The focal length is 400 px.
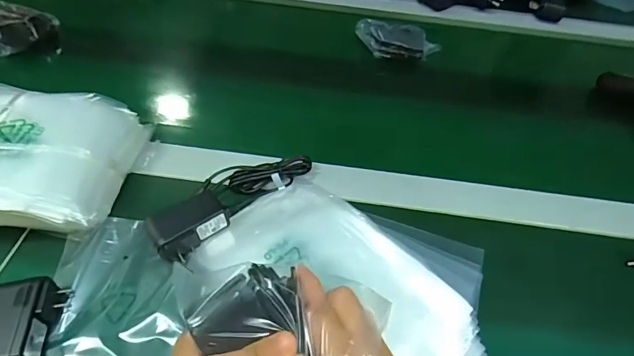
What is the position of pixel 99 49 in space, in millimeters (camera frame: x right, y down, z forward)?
(-581, -342, 1115)

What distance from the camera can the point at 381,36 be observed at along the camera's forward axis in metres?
0.652

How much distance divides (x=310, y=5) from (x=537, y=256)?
637mm

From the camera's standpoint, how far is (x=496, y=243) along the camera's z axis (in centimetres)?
49.6

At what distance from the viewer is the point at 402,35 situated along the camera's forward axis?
0.656 m

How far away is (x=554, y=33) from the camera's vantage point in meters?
0.772

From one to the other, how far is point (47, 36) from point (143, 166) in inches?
14.00

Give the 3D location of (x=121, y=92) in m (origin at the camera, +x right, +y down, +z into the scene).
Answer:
(-0.549, -0.238, 1.166)

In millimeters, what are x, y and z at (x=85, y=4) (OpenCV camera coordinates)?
(-583, -438, 1058)

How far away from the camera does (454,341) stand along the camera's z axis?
331 mm

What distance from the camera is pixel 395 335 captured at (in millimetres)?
326

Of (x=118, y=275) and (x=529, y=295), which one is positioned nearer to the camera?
(x=118, y=275)

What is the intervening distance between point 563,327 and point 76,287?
19.14 inches

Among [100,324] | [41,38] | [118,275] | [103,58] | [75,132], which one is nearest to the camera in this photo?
[100,324]

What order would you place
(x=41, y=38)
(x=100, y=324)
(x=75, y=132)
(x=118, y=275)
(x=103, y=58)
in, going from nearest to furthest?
1. (x=100, y=324)
2. (x=118, y=275)
3. (x=75, y=132)
4. (x=41, y=38)
5. (x=103, y=58)

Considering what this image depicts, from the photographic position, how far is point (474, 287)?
38.4cm

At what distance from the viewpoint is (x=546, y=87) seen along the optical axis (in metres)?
1.132

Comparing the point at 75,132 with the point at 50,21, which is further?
the point at 50,21

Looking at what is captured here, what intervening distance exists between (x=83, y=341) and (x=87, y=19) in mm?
999

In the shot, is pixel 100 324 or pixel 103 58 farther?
pixel 103 58

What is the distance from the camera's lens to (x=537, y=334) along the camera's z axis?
0.436 m

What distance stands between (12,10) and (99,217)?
0.463 metres

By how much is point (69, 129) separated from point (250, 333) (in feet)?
1.048
